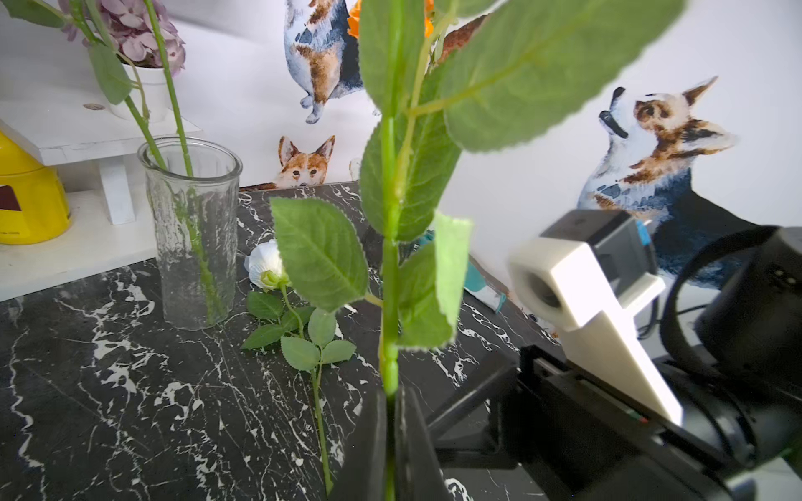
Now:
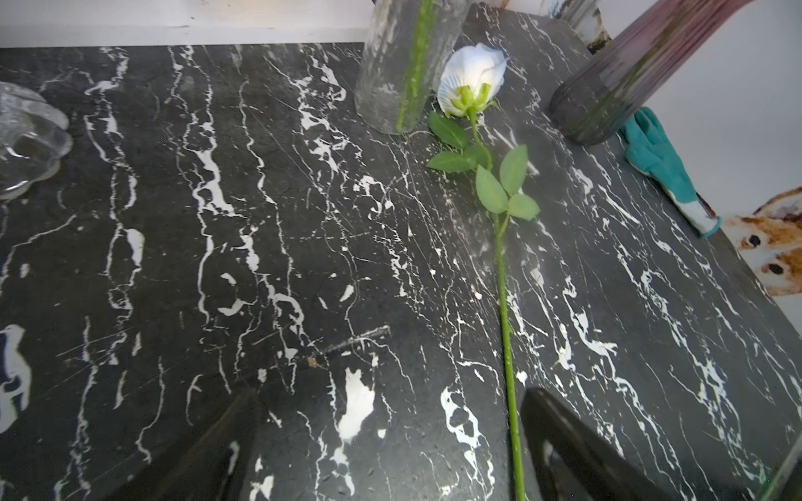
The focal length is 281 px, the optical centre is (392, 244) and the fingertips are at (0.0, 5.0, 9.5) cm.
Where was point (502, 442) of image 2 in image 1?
out of view
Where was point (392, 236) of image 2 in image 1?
[199, 438]
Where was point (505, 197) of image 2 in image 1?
[316, 351]
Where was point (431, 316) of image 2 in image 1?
out of view
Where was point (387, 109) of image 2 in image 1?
[198, 307]
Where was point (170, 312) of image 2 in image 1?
out of view
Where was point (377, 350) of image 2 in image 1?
out of view
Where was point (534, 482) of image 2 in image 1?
out of view
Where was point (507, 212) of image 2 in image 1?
[319, 364]
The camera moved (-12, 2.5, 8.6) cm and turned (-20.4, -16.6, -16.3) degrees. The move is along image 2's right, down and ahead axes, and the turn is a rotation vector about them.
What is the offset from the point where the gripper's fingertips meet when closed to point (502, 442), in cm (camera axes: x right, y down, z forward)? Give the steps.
Match in image 1: out of view, so can't triangulate
Depth ~ 21.8 cm
Right of the camera ~ 8.6 cm
Down from the camera ~ 14.4 cm
Offset = (right, down, depth) - fingertips = (8.6, 14.4, 21.8) - (0.0, 5.0, 9.5) = (8.6, 9.4, 12.3) cm
Between the fingers? no
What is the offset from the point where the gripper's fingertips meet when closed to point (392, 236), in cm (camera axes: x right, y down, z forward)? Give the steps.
Match in image 1: (199, 438)
Lens distortion: small
Corrected for the turn = (199, 438) rotated by (20.4, 16.6, 16.3) degrees = (294, 266)
Parallax in x = 294 - 392 = -98 px
Pixels from centre = 294 - 392 = -98 px
Depth = (focal length * move right - pixels from centre * move ahead) / parallax = (281 * (-12) - (-98) * 8.6) / (-98) = (-3372 - (-842.8)) / (-98) = -2529.2 / (-98) = 25.8 cm
Right of the camera = (x - centre x) * depth / focal length = (392 - 392) * 25.8 / 281 = 0.0 cm
Down from the camera = (y - centre y) * depth / focal length = (236 - 244) * 25.8 / 281 = -0.7 cm
Offset = (right, down, depth) - fingertips = (0.0, -0.7, 25.8) - (0.0, 5.0, 9.5) = (0.0, -5.7, 16.3) cm
Between the fingers? no
